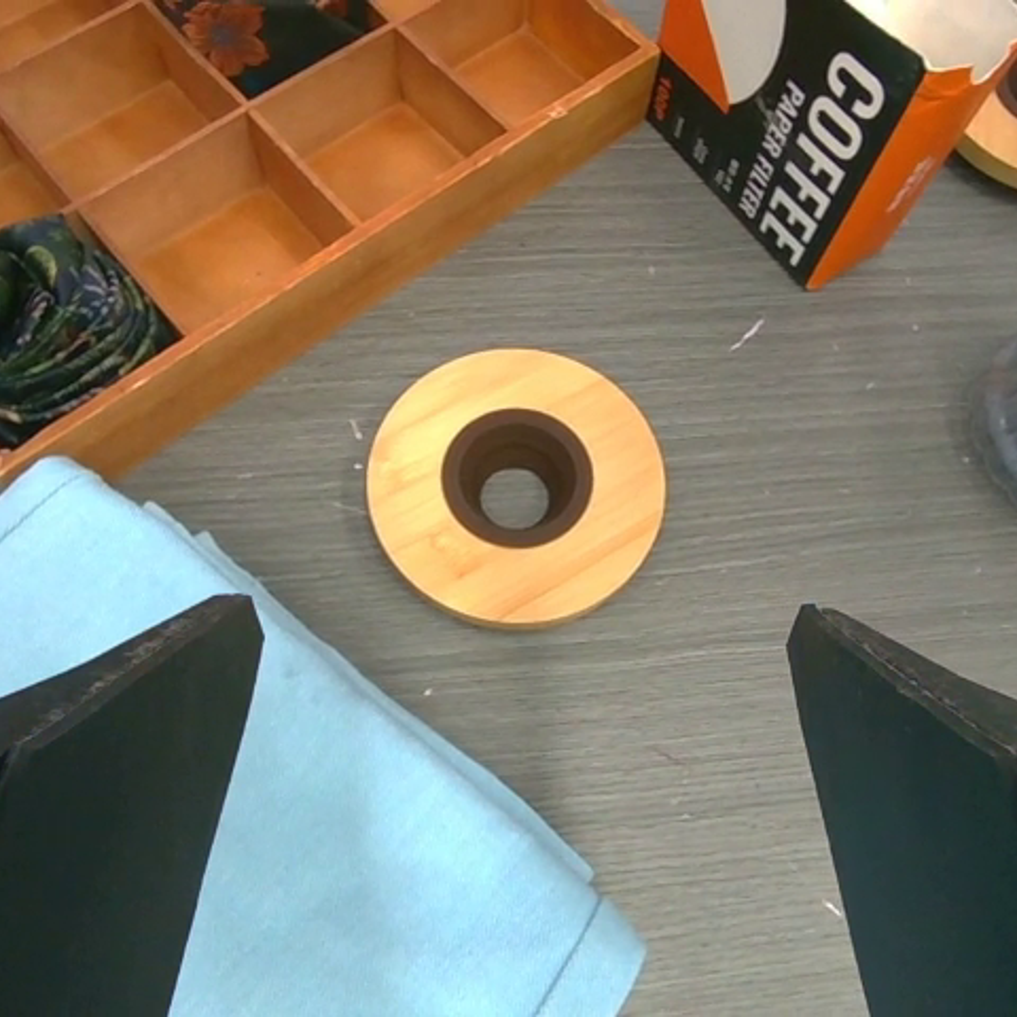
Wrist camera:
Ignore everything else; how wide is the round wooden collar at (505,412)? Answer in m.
Roughly 0.119 m.
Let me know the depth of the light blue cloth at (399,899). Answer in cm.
Looks like 28.5 cm.
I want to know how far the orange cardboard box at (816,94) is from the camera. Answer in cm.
Looks like 36.6 cm.
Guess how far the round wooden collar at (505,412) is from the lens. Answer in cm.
It's about 37.8 cm away.
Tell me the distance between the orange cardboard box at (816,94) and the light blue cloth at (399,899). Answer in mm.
Roughly 339 mm in a straight line.
